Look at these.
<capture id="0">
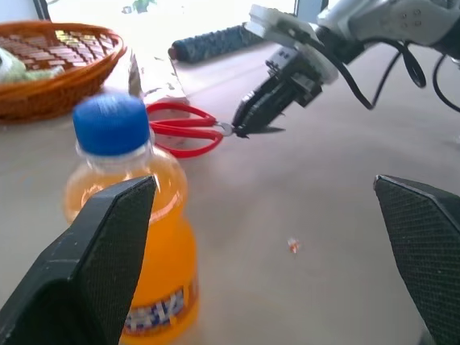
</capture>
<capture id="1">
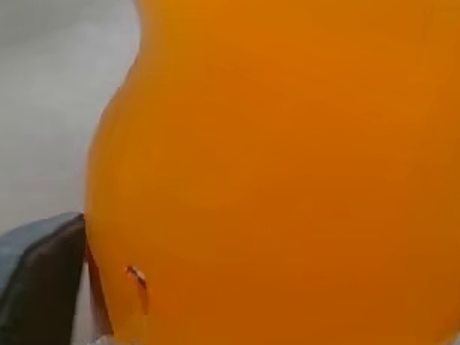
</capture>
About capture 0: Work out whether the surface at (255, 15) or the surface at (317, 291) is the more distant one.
In terms of distance to the camera, between the surface at (255, 15) and the surface at (317, 291) the larger belongs to the surface at (255, 15).
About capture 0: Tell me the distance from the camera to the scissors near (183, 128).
The scissors near (183, 128) have a depth from the camera of 32.9 cm.
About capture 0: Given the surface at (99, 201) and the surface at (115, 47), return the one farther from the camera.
Of the surface at (99, 201) and the surface at (115, 47), the one with the larger depth is the surface at (115, 47).
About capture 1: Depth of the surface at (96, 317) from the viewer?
The distance from the camera to the surface at (96, 317) is 8.9 cm.
